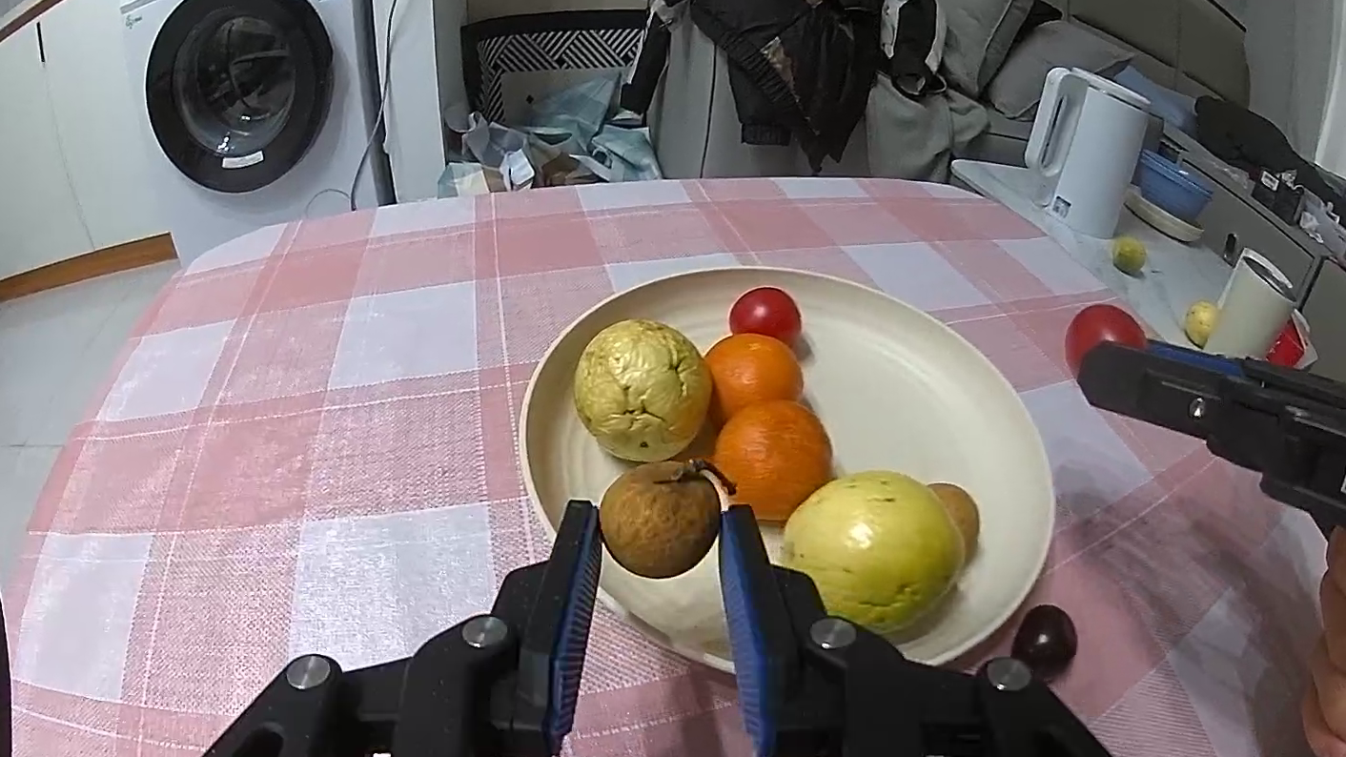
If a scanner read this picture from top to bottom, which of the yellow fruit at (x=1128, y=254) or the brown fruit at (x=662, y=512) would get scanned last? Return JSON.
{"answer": "the brown fruit"}

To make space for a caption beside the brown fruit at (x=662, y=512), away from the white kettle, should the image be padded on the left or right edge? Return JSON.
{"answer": "left"}

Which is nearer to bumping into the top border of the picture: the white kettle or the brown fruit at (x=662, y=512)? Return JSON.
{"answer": "the white kettle"}

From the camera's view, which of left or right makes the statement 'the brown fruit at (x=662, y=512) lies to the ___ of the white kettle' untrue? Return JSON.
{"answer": "right"}

